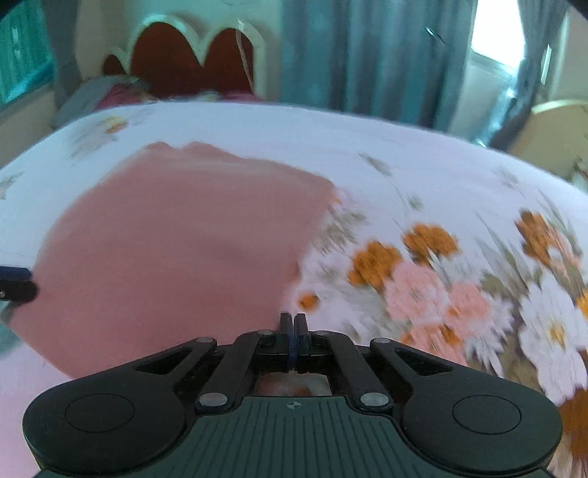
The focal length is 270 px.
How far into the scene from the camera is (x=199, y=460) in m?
0.037

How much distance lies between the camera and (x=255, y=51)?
3.343ft

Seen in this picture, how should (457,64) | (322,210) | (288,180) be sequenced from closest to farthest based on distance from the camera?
(322,210)
(288,180)
(457,64)

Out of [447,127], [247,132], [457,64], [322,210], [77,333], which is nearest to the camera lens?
[77,333]

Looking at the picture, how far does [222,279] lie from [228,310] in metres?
0.021

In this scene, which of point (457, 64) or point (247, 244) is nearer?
point (247, 244)

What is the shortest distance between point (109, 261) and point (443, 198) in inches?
11.03

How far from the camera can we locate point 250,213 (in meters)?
0.192

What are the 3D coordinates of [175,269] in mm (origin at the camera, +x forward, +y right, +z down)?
(155, -75, 9)

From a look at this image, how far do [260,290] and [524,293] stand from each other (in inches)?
7.51

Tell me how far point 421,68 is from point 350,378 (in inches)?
47.30

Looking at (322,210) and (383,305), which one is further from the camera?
(322,210)

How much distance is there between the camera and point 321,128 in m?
0.317

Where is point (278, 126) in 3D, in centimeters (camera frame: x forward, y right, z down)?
(31.6, -2.3, -16.2)

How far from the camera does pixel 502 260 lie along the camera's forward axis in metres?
0.169

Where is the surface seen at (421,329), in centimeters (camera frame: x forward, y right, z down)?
(13.2, 6.8, 4.1)

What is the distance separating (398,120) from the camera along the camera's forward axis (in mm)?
1023

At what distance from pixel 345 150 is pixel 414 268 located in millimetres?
165

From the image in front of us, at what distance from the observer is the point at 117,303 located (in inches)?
5.35

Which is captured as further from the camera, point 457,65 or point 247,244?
point 457,65

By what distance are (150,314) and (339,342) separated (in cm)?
10.6

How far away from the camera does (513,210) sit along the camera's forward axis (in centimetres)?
21.8

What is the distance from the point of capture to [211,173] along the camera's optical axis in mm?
230
